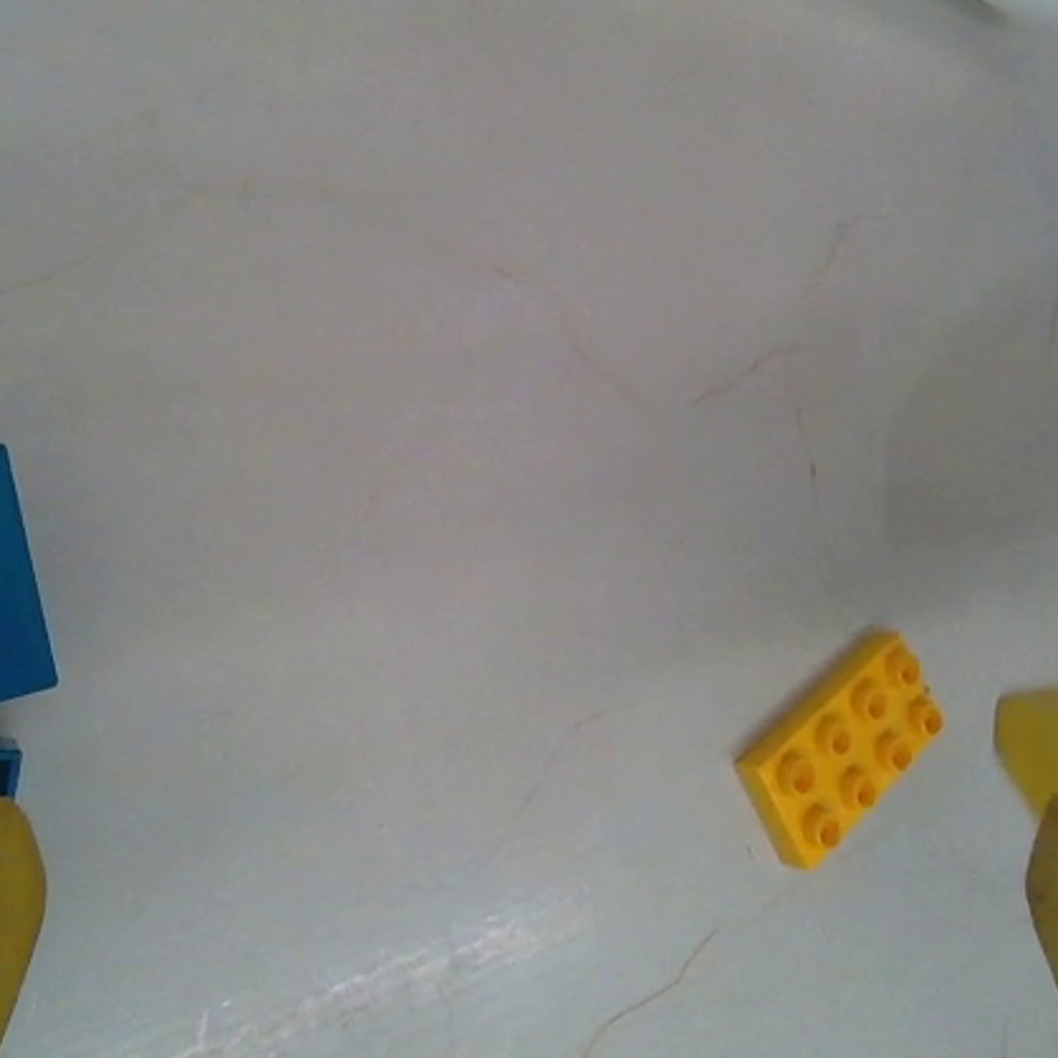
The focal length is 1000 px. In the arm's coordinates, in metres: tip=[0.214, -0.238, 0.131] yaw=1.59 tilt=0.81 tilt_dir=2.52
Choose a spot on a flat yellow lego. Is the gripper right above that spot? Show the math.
Flat yellow lego: pixel (844, 746)
Going straight down, the gripper lands at: (219, 749)
Gap right in the picture: about 0.158 m
Gap up in the picture: about -0.008 m
Picture right, in the arm's axes = (cos(yaw), sin(yaw)) = (cos(1.59), sin(1.59)) = (-0.019, 1.000)
Picture up, in the arm's axes = (-sin(yaw), cos(yaw)) = (-1.000, -0.019)
Move = gap right * picture right + gap up * picture up = 0.158 * (-0.019, 1.000) + (-0.008) * (-1.000, -0.019) = (0.005, 0.158) m
Goal = tip + move = (0.214, -0.238) + (0.005, 0.158) = (0.219, -0.080) m
Distance to move = sqrt(0.005^2 + 0.158^2) = 0.158 m
Lined up (within 0.02 m)? 0.158 >= 0.02, so no
